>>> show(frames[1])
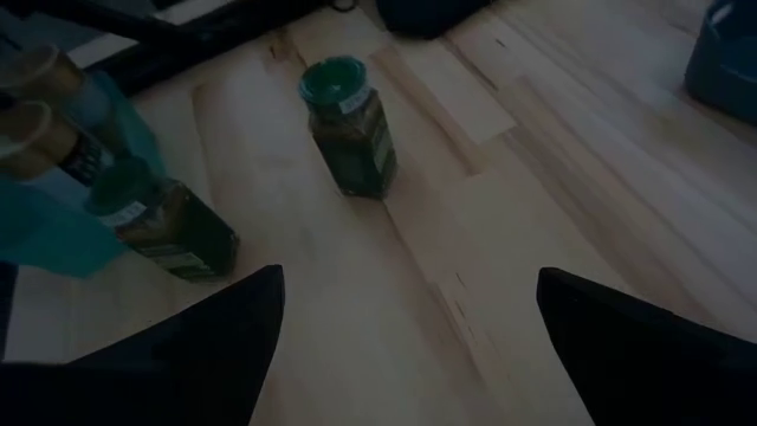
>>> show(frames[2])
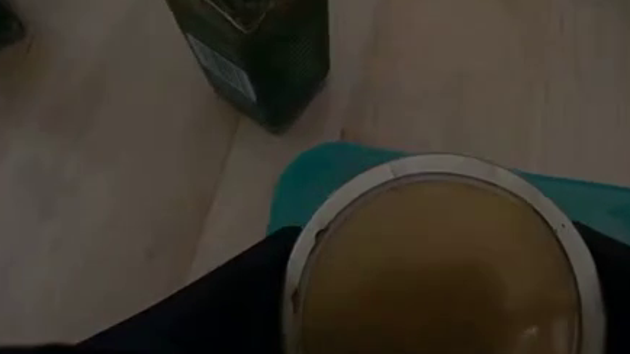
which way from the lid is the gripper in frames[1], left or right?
right
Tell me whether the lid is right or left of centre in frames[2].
right
